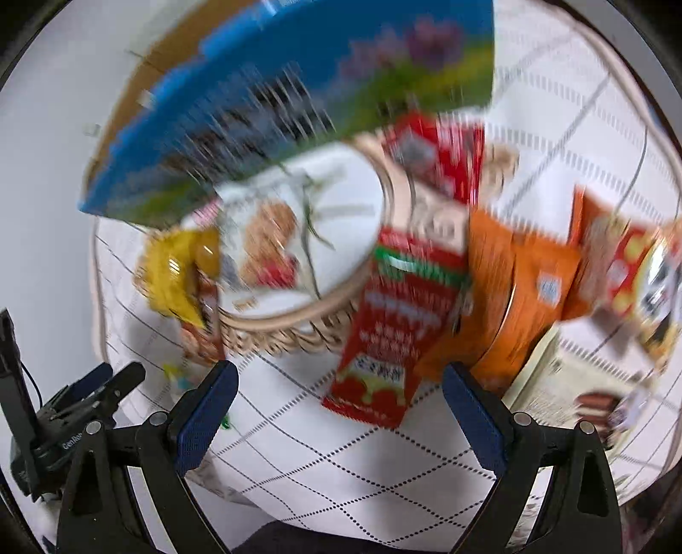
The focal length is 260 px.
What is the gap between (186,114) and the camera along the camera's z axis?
0.326ft

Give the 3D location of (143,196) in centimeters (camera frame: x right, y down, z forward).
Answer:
(-15.6, -7.4, 15.9)

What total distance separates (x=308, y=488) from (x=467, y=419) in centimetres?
20.3

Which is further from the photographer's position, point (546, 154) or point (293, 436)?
point (293, 436)

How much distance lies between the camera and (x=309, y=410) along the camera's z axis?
18.5 cm

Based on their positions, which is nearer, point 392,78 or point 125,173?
point 392,78

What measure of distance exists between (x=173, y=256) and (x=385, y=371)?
7.97 inches

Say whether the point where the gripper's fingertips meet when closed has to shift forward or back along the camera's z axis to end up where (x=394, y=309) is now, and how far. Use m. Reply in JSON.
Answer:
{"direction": "forward", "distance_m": 0.026}

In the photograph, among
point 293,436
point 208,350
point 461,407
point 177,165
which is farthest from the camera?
point 208,350

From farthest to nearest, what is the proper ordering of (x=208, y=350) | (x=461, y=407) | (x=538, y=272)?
(x=208, y=350)
(x=538, y=272)
(x=461, y=407)

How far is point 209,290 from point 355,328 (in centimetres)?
14.0

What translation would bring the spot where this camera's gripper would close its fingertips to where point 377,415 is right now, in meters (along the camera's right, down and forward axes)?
(0.026, 0.050, 0.036)

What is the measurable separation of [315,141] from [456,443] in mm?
225

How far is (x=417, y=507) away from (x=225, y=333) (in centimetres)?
22.9

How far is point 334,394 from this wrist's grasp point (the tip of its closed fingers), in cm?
6.0

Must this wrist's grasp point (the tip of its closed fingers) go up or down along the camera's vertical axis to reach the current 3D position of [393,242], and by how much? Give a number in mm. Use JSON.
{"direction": "up", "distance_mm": 64}

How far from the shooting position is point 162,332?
25.5 cm

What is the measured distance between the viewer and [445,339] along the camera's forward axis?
143 millimetres

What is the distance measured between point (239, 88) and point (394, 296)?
0.475 feet

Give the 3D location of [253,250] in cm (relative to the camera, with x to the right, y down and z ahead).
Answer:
(-5.7, -2.6, 17.0)

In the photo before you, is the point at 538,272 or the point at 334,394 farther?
the point at 334,394

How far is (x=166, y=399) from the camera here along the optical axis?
0.874 ft

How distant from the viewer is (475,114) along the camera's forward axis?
12.4 cm

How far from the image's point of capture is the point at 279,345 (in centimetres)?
19.0

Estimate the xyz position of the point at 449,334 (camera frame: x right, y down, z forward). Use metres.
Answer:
(0.065, 0.027, 0.143)

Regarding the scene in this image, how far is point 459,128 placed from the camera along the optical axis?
0.422 ft

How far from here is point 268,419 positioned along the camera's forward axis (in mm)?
204
